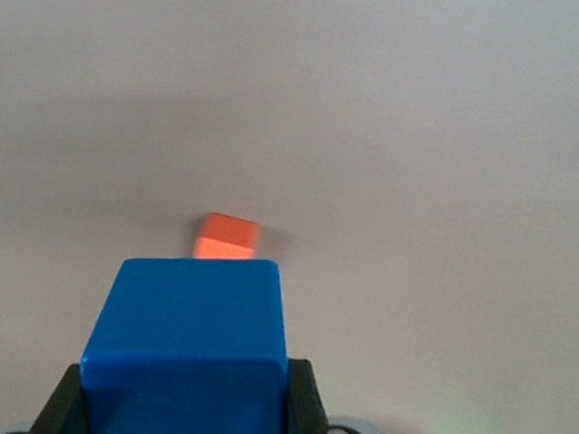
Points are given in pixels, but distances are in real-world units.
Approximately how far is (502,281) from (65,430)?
1.723ft

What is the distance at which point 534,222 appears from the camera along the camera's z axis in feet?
1.796

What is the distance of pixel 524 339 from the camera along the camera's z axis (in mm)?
616

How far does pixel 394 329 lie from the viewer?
62.2 cm

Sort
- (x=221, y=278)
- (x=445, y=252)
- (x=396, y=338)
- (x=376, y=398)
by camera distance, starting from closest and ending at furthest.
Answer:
(x=221, y=278) < (x=445, y=252) < (x=396, y=338) < (x=376, y=398)

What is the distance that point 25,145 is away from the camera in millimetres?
540

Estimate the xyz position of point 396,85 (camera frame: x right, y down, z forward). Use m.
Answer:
(0.091, -0.113, 0.490)

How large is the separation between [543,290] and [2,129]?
556 mm

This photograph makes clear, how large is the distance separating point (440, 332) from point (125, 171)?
0.366m

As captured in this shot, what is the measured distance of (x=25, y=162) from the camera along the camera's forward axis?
21.64 inches

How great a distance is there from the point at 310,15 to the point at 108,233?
30.4 cm

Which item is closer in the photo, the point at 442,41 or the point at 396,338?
the point at 442,41

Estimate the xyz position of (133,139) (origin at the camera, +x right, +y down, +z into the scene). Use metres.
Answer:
(-0.150, -0.075, 0.530)

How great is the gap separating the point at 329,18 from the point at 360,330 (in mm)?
331

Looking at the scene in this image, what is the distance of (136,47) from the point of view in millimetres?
485

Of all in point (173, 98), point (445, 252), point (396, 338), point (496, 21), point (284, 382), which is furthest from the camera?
point (396, 338)

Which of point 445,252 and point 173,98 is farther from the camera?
point 445,252

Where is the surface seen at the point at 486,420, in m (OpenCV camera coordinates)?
(0.218, 0.227, 0.677)

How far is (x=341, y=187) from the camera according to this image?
1.782 feet

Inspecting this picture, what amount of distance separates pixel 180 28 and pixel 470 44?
242 mm

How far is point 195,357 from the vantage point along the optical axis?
0.129 m

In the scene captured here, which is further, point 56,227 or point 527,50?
point 56,227

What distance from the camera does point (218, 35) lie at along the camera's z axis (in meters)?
0.476
